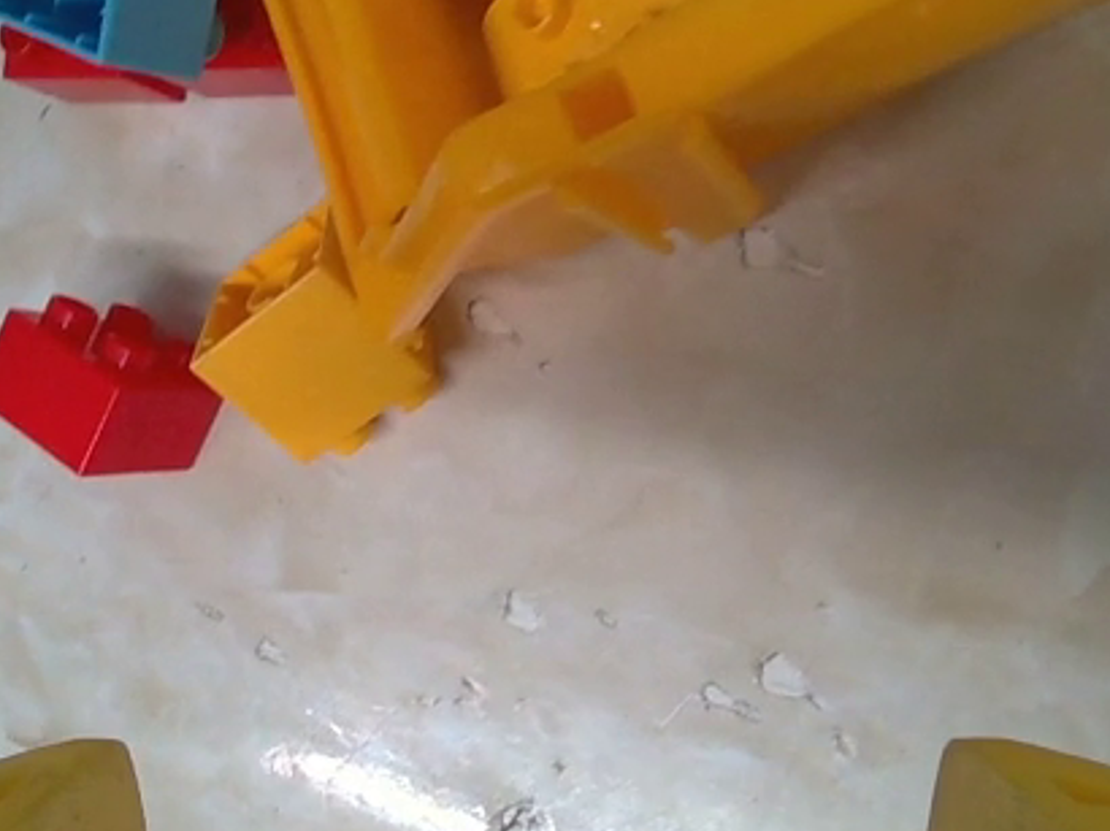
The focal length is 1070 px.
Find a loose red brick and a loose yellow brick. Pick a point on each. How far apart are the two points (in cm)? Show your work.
Loose red brick: at (101, 388), depth ~ 19.2 cm
Loose yellow brick: at (309, 347), depth ~ 18.3 cm
Difference across the image ~ 4.0 cm
Depth difference = 19.2 - 18.3 = 0.9 cm
Straight-line distance = sqrt(difference across the image**2 + depth difference**2) = sqrt(4.0**2 + 0.9**2) = 4.1 cm
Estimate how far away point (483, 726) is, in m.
0.199
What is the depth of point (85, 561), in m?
0.232
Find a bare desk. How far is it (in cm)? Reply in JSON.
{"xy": [802, 515], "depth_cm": 17.9}
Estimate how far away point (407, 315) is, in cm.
15.7
